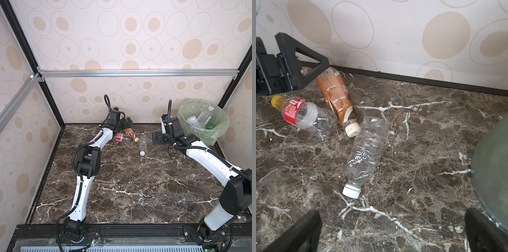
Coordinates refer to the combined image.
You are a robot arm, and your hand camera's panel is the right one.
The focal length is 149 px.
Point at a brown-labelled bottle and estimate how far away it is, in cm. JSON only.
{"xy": [335, 97], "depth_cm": 33.5}
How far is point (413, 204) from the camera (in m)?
0.296
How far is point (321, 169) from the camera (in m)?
0.326
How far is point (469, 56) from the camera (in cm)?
37.0
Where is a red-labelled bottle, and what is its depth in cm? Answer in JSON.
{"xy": [305, 115], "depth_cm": 31.6}
